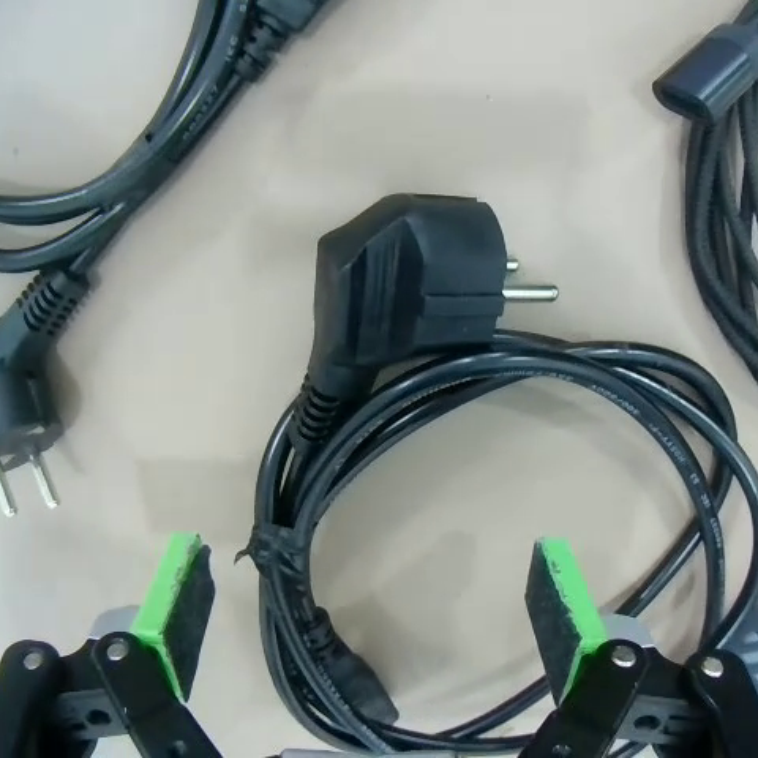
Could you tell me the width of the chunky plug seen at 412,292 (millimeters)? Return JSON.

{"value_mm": 46}

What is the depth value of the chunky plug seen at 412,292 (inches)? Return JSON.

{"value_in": 4.6}

